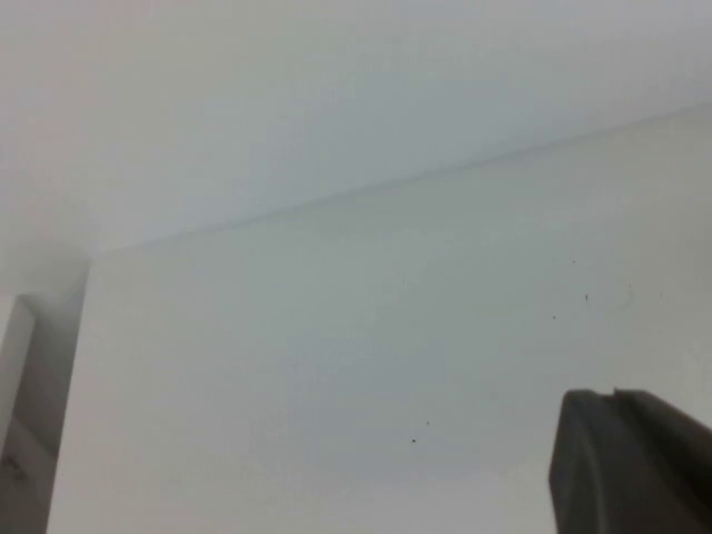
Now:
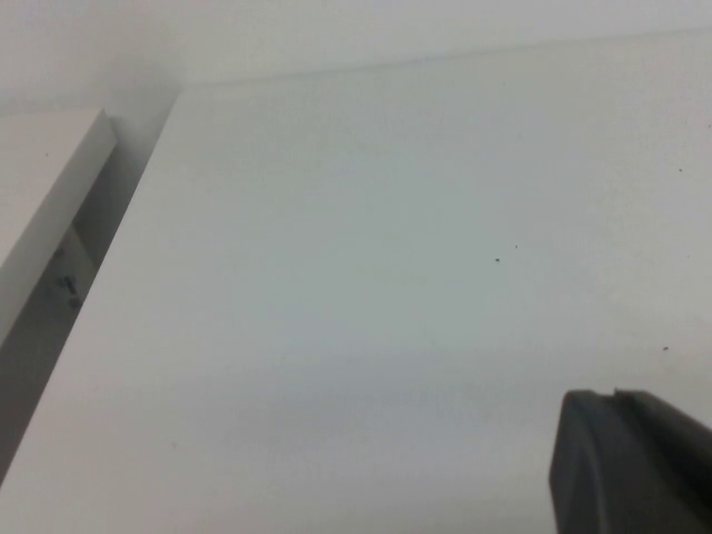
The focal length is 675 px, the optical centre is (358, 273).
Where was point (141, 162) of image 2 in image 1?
[63, 328]
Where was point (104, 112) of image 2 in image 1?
[19, 299]
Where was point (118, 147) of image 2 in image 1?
[38, 321]
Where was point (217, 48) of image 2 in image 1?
[122, 221]
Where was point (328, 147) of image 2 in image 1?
[250, 321]
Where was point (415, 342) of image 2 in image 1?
out of view
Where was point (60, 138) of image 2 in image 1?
out of view
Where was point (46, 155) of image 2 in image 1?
out of view
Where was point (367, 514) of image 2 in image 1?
out of view
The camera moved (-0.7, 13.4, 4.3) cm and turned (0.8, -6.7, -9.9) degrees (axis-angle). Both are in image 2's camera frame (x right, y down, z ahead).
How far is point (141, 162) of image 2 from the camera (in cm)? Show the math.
In image 1: (63, 328)
Lens distortion: small
Without the rotation = (63, 328) rotated by (-0.8, 6.7, 9.9) degrees = (147, 292)
Shift in y = 292 - 162 = 130 px
Pixels from centre = 292 - 273 = 19 px
Depth = (focal length * move down - pixels from centre * move ahead) / shift = (675 * 13.4 - 19 * 4.3) / 130 = (9045 - 81.7) / 130 = 8963.3 / 130 = 68.9 cm
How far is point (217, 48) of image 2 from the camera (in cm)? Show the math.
In image 1: (122, 221)
Lens distortion: small
Without the rotation = (122, 221) rotated by (-0.8, 6.7, 9.9) degrees = (218, 200)
Shift in y = 200 - 48 = 152 px
Pixels from centre = 200 - 273 = -73 px
Depth = (focal length * move down - pixels from centre * move ahead) / shift = (675 * 13.4 - (-73) * 4.3) / 152 = (9045 - (-313.9)) / 152 = 9358.9 / 152 = 61.6 cm
